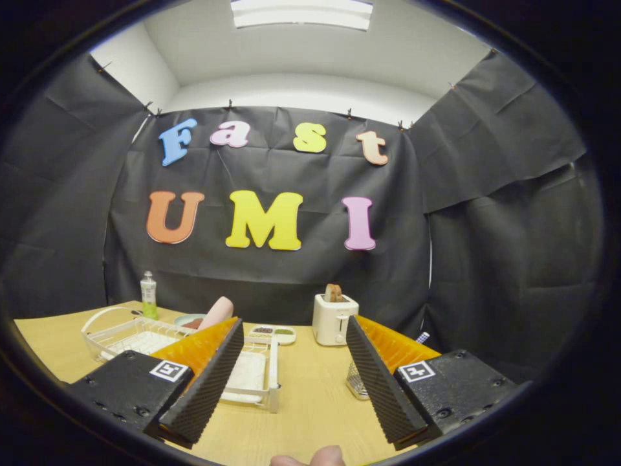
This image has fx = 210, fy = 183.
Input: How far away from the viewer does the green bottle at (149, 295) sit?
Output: ~51.8 centimetres
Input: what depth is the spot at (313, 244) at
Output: ~96.9 centimetres
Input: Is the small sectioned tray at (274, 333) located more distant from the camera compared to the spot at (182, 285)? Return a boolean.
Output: False
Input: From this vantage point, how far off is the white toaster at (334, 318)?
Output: ~57.1 centimetres
